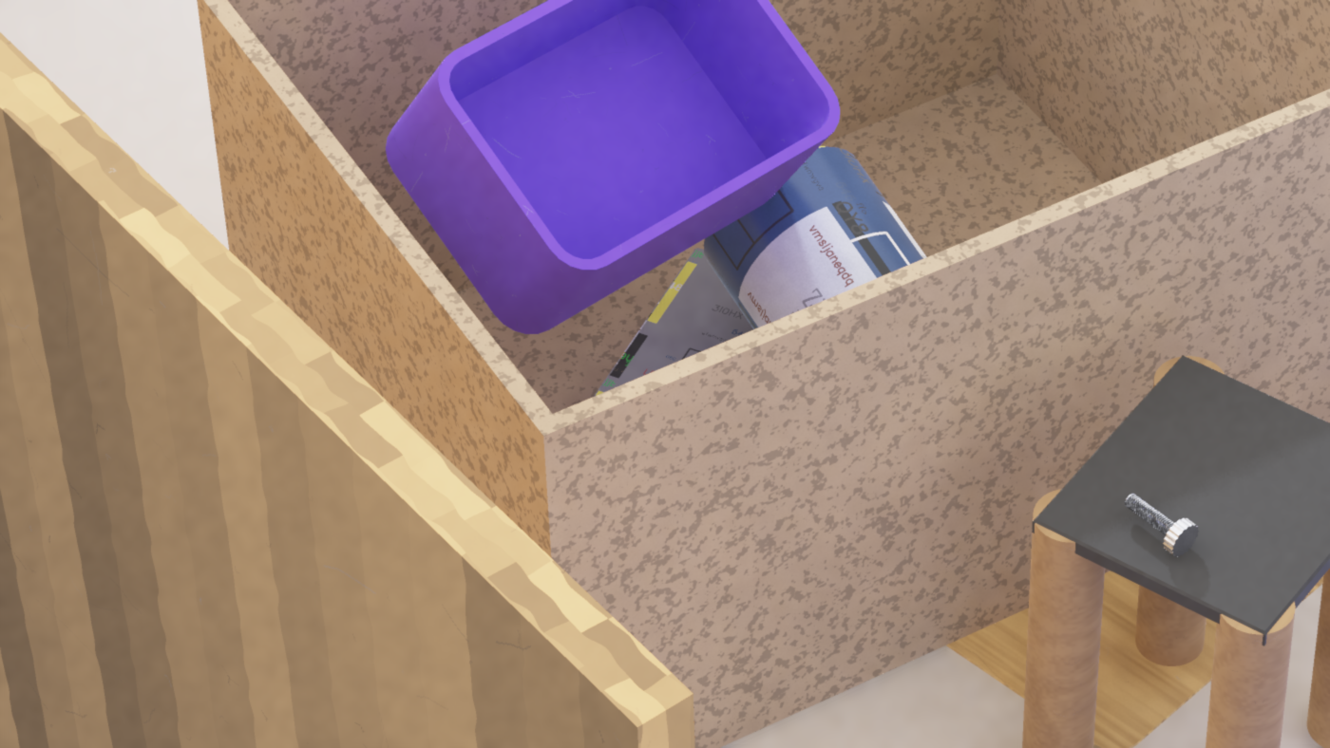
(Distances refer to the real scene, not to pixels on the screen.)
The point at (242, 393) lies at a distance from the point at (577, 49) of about 51 centimeters.
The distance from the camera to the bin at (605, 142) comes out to 188 centimeters.
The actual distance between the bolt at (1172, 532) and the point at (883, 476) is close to 14 centimeters.
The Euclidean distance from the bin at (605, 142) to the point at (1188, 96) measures 27 centimeters.
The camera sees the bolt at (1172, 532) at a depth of 169 centimeters.
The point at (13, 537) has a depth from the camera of 167 centimeters.
